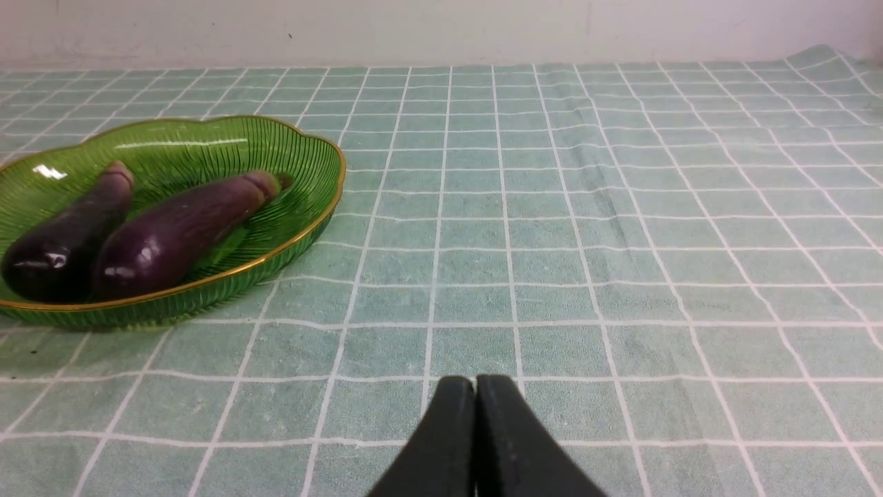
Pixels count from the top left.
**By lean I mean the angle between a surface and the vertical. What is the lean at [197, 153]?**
roughly 37°

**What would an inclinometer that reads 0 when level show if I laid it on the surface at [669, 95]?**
roughly 0°

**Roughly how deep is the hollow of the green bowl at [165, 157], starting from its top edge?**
roughly 3.7 centimetres

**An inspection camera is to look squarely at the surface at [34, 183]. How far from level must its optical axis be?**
roughly 37°

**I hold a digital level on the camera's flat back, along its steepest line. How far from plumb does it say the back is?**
roughly 34°

